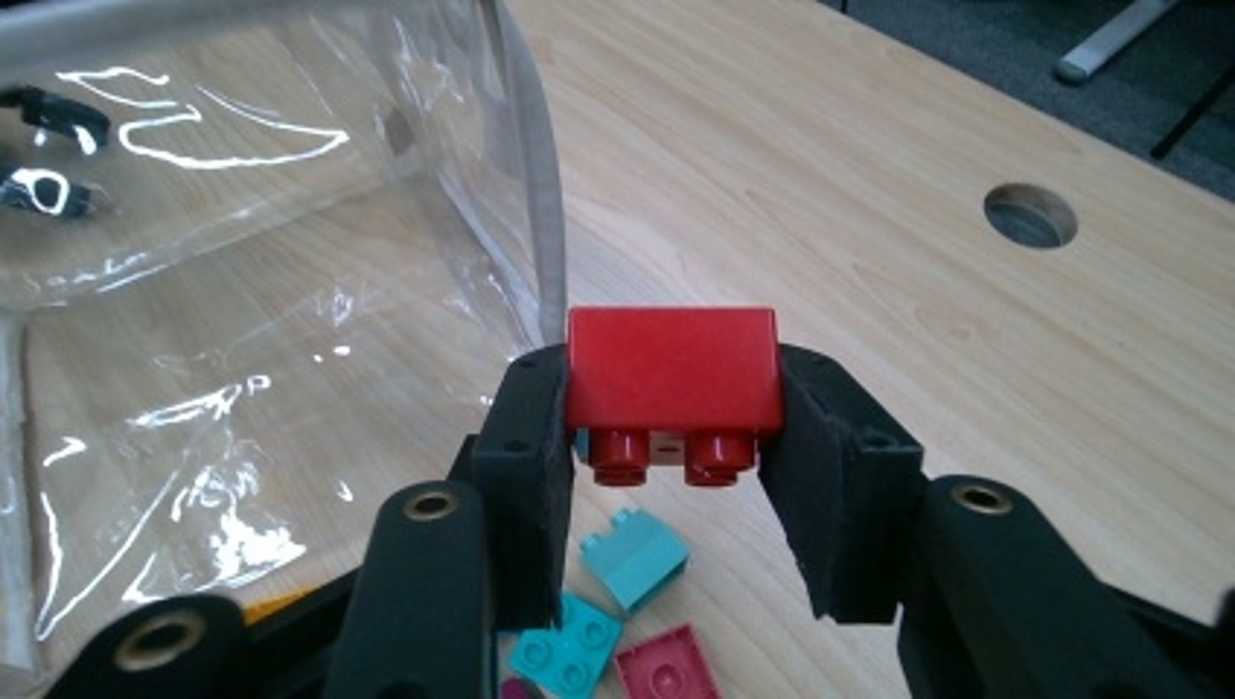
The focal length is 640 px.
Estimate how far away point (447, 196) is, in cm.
36.9
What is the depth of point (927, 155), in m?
0.376
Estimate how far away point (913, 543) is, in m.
0.073
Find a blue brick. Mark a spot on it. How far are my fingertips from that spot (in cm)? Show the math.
Where the fingertips would meet: pixel (666, 386), depth ≈ 11.2 cm
Blue brick: pixel (636, 557), depth ≈ 23.4 cm
Ahead = object depth − fingertip depth = 23.4 − 11.2 = 12.2 cm
Right of the fingertips ≈ -0.1 cm
Down from the fingertips ≈ 7.1 cm
Straight-line distance = √(ahead² + right² + down²) = √(12.2² + (-0.1)² + 7.1²) = 14.1 cm
